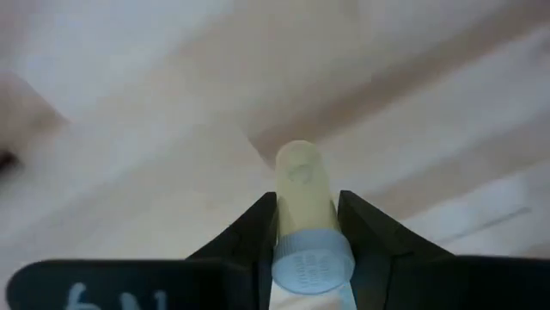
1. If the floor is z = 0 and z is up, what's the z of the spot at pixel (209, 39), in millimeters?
0 mm.
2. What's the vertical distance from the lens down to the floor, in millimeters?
144 mm.
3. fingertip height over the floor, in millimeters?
64 mm.
